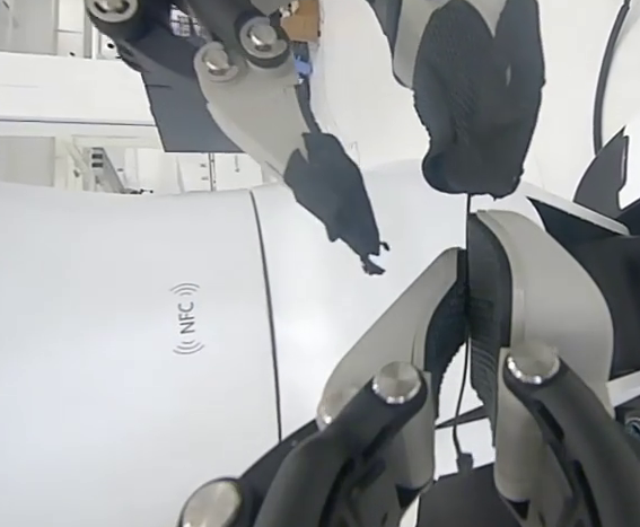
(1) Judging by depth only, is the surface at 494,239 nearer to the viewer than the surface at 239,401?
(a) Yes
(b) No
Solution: (a)
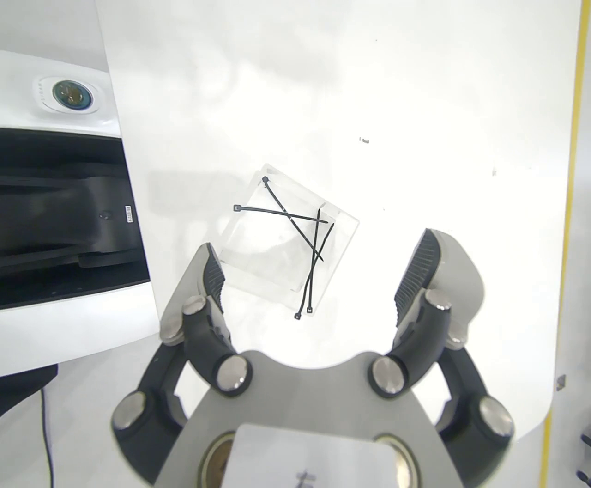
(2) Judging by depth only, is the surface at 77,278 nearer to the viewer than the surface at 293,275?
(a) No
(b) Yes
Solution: (a)
